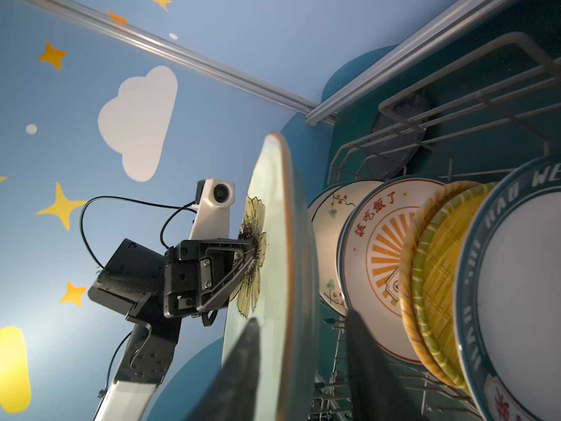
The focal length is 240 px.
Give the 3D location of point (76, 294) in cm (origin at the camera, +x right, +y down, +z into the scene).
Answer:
(-51.4, 19.6, 65.6)

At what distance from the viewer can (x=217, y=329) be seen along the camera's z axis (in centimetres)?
76.7

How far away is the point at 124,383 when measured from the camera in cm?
29.5

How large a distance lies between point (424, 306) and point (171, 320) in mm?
277

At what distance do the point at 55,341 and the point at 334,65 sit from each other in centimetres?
94.7

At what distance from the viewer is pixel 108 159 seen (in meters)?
0.66

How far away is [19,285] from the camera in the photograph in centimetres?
62.2

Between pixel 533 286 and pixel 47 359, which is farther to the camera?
pixel 47 359

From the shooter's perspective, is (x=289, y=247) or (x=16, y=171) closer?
(x=289, y=247)

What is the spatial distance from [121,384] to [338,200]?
1.115 ft

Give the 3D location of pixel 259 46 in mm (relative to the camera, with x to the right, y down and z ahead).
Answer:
(-51, -387, 572)

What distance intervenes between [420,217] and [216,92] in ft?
2.31

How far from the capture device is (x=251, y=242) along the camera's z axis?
219 millimetres

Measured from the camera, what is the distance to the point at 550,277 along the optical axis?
0.16 metres

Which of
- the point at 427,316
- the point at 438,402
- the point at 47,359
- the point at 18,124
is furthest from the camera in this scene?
the point at 47,359

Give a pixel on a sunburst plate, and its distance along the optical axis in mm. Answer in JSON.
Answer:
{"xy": [380, 262], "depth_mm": 281}

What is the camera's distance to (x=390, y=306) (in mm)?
278

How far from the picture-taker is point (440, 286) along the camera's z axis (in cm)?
20.6

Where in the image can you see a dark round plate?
(399, 141)
